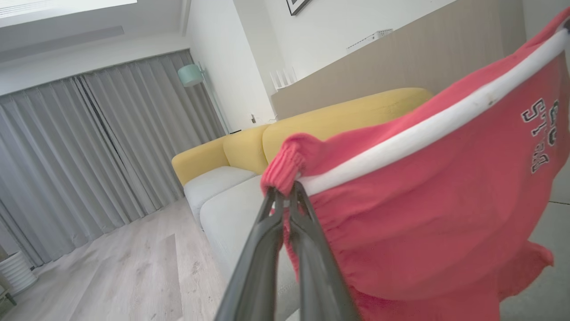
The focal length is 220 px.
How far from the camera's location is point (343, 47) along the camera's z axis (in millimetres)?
1369

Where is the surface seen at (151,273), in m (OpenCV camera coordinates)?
(-0.947, 0.729, 1.512)

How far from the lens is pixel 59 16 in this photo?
2.002m

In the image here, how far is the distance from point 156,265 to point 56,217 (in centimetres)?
221.3

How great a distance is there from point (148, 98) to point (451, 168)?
371.1cm

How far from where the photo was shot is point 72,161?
106.07 inches

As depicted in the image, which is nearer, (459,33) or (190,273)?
(459,33)

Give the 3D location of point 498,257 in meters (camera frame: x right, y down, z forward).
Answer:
(0.168, 0.069, 0.164)

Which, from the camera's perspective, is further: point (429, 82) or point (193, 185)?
point (193, 185)

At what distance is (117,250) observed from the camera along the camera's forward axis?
2172 millimetres

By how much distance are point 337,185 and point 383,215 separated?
44 mm

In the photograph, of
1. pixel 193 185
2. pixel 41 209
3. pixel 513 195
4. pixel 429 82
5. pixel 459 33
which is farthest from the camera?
pixel 41 209

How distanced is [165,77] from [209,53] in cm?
99.9

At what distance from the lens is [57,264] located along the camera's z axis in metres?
2.389

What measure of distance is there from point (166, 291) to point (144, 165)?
2.388 meters

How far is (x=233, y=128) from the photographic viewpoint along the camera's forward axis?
3097 millimetres

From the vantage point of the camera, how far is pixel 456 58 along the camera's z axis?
2.377ft

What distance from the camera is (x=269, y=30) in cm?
183.8

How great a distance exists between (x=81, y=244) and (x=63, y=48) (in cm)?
247.9

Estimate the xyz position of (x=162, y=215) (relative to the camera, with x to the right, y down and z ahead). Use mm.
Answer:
(-1597, 584, 2802)

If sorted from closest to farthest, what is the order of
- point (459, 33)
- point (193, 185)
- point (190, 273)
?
point (459, 33) → point (190, 273) → point (193, 185)

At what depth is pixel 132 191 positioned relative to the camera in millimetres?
3044

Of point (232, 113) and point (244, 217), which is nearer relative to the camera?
point (244, 217)
